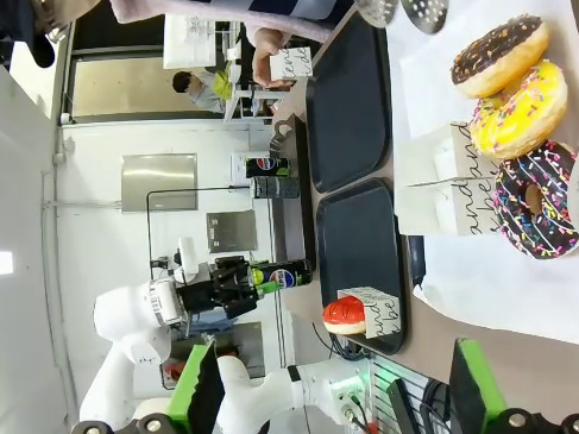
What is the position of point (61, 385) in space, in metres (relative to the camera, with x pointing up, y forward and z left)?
(-1.496, 3.308, 2.089)

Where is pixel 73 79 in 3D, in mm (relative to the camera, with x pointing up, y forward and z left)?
(1365, 3768, 2168)

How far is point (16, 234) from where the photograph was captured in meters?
2.983

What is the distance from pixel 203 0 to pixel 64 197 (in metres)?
3.554

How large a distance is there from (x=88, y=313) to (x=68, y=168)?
137.0cm

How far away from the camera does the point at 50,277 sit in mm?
3458

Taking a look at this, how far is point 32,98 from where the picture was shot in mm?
3390

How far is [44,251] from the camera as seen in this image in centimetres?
341.3

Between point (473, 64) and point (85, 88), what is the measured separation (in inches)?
168.19

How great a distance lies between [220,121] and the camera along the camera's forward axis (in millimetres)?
4061

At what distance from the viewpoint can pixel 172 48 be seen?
2.700 m

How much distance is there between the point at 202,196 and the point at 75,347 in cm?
190.6

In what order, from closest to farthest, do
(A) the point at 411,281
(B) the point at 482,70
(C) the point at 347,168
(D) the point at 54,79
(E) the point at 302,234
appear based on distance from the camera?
(B) the point at 482,70, (A) the point at 411,281, (C) the point at 347,168, (E) the point at 302,234, (D) the point at 54,79

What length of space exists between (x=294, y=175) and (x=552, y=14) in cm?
77.6

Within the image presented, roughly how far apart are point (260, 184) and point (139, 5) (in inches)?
19.66

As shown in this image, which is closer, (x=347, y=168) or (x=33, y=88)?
(x=347, y=168)

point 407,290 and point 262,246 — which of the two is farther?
point 262,246

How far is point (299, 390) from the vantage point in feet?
3.411

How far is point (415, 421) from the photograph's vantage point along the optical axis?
32.20 inches

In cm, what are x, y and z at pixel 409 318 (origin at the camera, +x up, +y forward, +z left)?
(-13.9, 56.6, -16.4)

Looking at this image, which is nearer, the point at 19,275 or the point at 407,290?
the point at 407,290

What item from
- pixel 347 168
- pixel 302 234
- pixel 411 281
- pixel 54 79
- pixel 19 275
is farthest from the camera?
pixel 54 79

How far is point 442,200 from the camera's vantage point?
0.384 m
